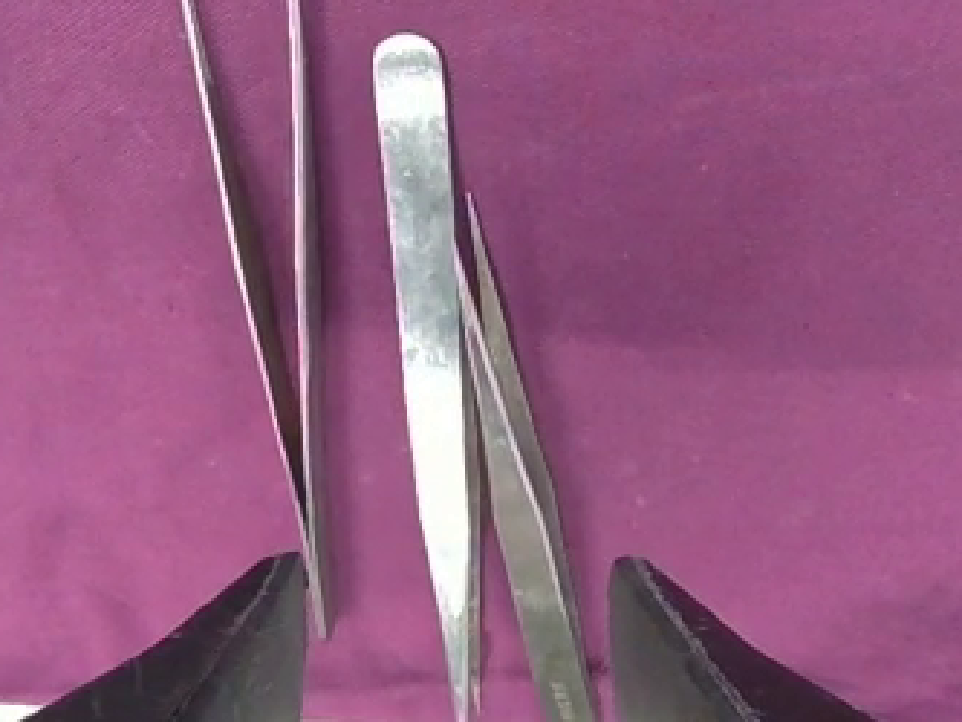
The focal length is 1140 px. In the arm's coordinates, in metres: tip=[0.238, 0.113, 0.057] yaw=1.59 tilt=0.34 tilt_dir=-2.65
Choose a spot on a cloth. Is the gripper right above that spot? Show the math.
Cloth: at (908, 79)
Going straight down, the gripper lands at: (500, 406)
Error right in the picture ≈ 0.054 m
Error up in the picture ≈ 0.055 m
Picture right, in the arm's axes = (cos(yaw), sin(yaw)) = (cos(1.59), sin(1.59)) = (-0.019, 1.000)
Picture up, in the arm's axes = (-sin(yaw), cos(yaw)) = (-1.000, -0.019)
Move = error right × picture right + error up × picture up = 0.054 × (-0.019, 1.000) + 0.055 × (-1.000, -0.019) = (-0.056, 0.053) m
Goal = tip + move = (0.238, 0.113) + (-0.056, 0.053) = (0.182, 0.166) m
Distance to move = √((-0.056)² + 0.053²) = 0.077 m
Lined up (within 0.02 m)? 0.077 ≥ 0.02, so no
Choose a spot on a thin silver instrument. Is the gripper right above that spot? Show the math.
Thin silver instrument: at (299, 411)
Going straight down, the gripper lands at: (500, 406)
Error right in the picture ≈ -0.035 m
Error up in the picture ≈ -0.005 m
Picture right, in the arm's axes = (cos(yaw), sin(yaw)) = (cos(1.59), sin(1.59)) = (-0.019, 1.000)
Picture up, in the arm's axes = (-sin(yaw), cos(yaw)) = (-1.000, -0.019)
Move = error right × picture right + error up × picture up = -0.035 × (-0.019, 1.000) + (-0.005) × (-1.000, -0.019) = (0.006, -0.035) m
Goal = tip + move = (0.238, 0.113) + (0.006, -0.035) = (0.244, 0.078) m
Distance to move = √(0.006² + (-0.035)²) = 0.036 m
Lined up (within 0.02 m)? 0.036 ≥ 0.02, so no
